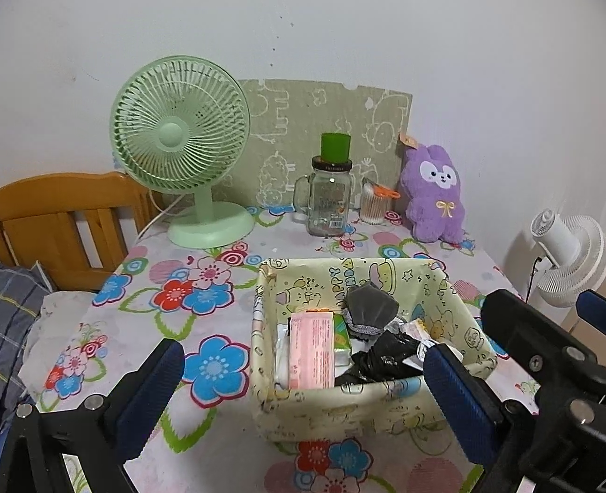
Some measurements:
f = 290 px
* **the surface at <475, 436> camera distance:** 0.06 m
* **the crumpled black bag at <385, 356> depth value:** 0.21 m
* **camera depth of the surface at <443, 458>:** 0.19 m
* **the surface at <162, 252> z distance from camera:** 0.47 m
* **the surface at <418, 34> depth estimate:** 0.46 m
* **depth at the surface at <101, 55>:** 0.42 m
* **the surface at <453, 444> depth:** 0.20 m
